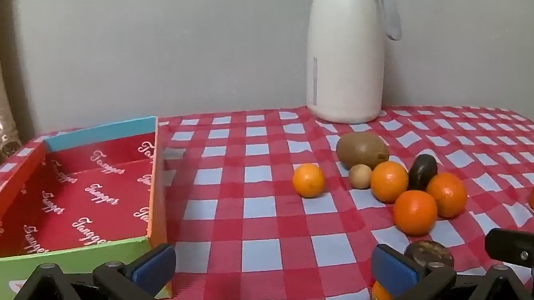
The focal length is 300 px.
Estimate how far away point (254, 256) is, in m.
0.219
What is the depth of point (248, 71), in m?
0.528
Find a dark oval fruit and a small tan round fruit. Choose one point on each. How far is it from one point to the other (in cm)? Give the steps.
Dark oval fruit: pixel (424, 169), depth ≈ 25.4 cm
Small tan round fruit: pixel (359, 173), depth ≈ 28.2 cm
Difference across the image ≈ 5.7 cm
Depth difference = 28.2 − 25.4 = 2.8 cm
Total distance = √(difference across the image² + depth difference²) = √(5.7² + 2.8²) = 6.4 cm
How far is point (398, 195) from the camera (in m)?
0.256
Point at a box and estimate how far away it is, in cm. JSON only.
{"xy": [78, 200], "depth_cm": 27.6}
